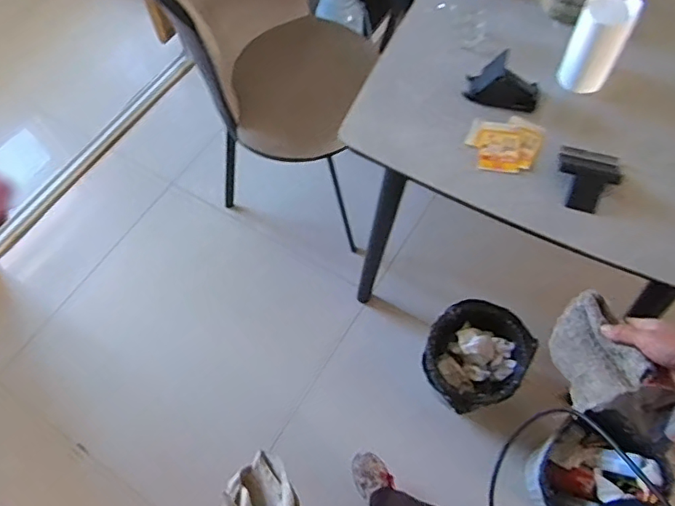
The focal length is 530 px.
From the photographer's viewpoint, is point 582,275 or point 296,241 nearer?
point 582,275

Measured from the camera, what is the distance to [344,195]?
1506 mm

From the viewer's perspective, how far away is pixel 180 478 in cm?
143.5

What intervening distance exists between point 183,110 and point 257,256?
565 mm

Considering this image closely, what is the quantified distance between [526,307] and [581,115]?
2.324 feet

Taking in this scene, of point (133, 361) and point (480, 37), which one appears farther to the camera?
point (133, 361)

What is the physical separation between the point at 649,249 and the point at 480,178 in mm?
285

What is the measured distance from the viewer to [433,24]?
1.039m

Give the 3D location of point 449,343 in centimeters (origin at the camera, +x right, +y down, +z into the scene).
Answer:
(27.3, 22.1, 130.0)

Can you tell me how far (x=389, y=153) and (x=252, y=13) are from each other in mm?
687

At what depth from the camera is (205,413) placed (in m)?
1.514

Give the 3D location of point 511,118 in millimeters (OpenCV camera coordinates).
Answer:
(314, -243, 957)

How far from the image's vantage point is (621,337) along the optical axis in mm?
611

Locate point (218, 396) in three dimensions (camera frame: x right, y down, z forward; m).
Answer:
(-0.342, 0.414, 1.531)

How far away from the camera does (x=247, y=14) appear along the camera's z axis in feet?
4.480

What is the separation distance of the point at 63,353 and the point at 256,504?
4.129 ft

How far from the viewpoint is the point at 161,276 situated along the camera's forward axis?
1.705 metres

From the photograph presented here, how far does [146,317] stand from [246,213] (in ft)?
1.481

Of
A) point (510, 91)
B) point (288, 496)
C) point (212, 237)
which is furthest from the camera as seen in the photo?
point (212, 237)

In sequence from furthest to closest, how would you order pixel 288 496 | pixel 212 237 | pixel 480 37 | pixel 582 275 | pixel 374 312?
pixel 212 237 > pixel 374 312 > pixel 582 275 > pixel 480 37 > pixel 288 496

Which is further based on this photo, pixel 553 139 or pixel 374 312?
pixel 374 312

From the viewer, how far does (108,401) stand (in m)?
1.515

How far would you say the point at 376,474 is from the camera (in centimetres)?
127.9
